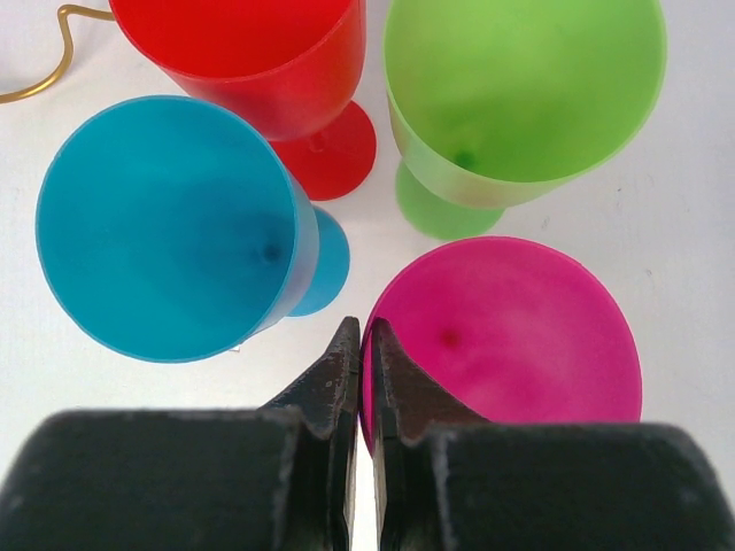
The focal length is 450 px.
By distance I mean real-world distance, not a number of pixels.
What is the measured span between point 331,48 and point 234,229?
0.114 m

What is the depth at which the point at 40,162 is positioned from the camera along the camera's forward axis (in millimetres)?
317

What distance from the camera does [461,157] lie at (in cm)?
24.8

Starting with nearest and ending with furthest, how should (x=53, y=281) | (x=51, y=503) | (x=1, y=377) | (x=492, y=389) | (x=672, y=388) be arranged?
1. (x=51, y=503)
2. (x=53, y=281)
3. (x=492, y=389)
4. (x=672, y=388)
5. (x=1, y=377)

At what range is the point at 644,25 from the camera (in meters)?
0.133

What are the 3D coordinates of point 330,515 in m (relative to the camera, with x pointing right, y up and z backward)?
(-0.005, -0.030, -0.056)

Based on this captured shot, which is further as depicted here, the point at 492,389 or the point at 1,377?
the point at 1,377

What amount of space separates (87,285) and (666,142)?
333 mm

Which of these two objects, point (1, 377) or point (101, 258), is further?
point (1, 377)

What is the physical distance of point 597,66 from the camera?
0.153 m

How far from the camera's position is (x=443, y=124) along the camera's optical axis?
227mm

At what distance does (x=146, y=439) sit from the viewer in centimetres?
3.3

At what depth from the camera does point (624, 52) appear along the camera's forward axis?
0.463ft

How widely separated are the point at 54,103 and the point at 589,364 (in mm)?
377

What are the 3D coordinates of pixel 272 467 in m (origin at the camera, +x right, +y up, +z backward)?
(-0.007, -0.014, -0.032)

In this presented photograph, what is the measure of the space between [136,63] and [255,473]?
0.366 meters

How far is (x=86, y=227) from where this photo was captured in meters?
0.154

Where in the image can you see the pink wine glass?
[505,333]
